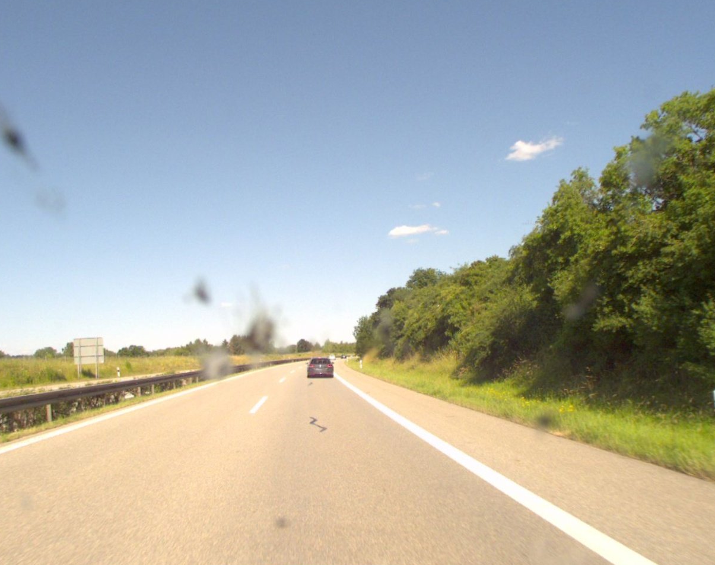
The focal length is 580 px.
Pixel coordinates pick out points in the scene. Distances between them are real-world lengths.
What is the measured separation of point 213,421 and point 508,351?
52.5ft

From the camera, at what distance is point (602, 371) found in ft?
58.8

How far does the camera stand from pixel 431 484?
21.9ft

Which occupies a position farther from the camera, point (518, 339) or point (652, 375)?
point (518, 339)

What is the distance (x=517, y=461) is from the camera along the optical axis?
8193 millimetres

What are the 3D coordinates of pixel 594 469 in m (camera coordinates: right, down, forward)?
(3.05, 2.43, 7.74)

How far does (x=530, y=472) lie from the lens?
7.44 m

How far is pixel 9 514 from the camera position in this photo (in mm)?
5044

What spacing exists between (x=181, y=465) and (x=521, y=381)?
61.4 ft

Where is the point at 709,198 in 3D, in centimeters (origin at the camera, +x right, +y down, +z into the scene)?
(785, -179, 1453)

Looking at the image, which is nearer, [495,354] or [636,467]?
[636,467]

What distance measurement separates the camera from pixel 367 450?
898cm

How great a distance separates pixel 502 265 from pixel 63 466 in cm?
3308

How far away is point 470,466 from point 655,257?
32.8 feet

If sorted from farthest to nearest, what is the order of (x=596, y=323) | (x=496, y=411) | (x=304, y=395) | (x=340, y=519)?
(x=304, y=395) → (x=596, y=323) → (x=496, y=411) → (x=340, y=519)

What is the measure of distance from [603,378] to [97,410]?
14.6 metres

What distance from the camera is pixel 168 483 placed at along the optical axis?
6.43 meters

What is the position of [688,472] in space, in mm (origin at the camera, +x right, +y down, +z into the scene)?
(4046, 2366, 7491)

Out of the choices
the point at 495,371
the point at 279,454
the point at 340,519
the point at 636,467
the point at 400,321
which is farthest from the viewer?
the point at 400,321

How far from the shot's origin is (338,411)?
15328 millimetres

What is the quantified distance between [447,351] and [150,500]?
35805mm

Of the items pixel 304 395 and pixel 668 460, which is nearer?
pixel 668 460

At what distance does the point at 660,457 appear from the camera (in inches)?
320
